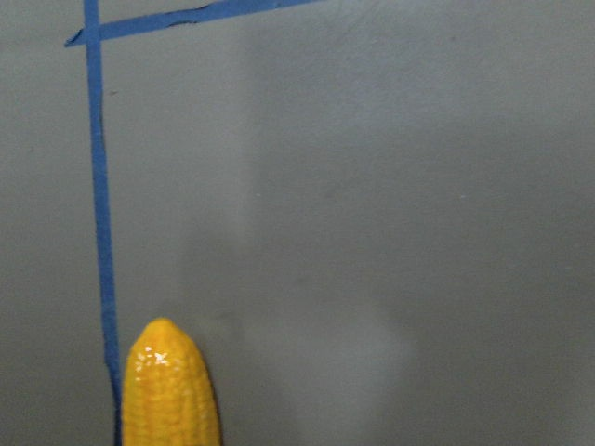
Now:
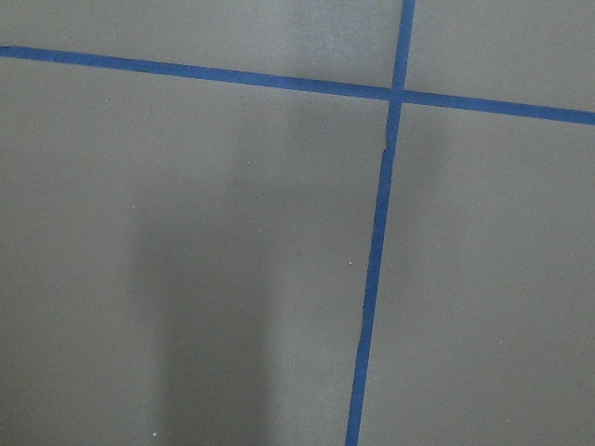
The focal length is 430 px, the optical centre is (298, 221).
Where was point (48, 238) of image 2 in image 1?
[332, 274]
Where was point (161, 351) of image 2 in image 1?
[561, 428]
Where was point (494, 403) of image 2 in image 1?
out of view
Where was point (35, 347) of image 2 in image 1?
out of view
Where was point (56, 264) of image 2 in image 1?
[352, 313]
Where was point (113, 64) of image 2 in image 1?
out of view
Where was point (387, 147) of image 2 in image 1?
out of view
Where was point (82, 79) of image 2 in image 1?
[333, 23]
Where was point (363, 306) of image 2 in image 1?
out of view
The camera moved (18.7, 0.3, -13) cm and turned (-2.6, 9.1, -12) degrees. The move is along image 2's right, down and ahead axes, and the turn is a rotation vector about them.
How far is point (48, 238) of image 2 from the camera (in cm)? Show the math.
In image 1: (332, 274)
Lens distortion: small
With the camera's turn undone = (332, 274) rotated by (2.6, -9.1, 12) degrees = (254, 253)
Shift in x = 254 - 48 = 206 px
Pixels from centre = 254 - 298 = -44 px
Depth = (focal length * move right - pixels from centre * move ahead) / shift = (430 * 18.7 - (-44) * (-13)) / 206 = (8041 - 572) / 206 = 7469 / 206 = 36.3 cm
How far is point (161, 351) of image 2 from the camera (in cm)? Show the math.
In image 1: (561, 428)
Lens distortion: small
With the camera's turn undone = (561, 428) rotated by (2.6, -9.1, 12) degrees = (430, 430)
Shift in x = 430 - 161 = 269 px
Pixels from centre = 430 - 298 = 132 px
Depth = (focal length * move right - pixels from centre * move ahead) / shift = (430 * 18.7 - 132 * (-13)) / 269 = (8041 - (-1716)) / 269 = 9757 / 269 = 36.3 cm
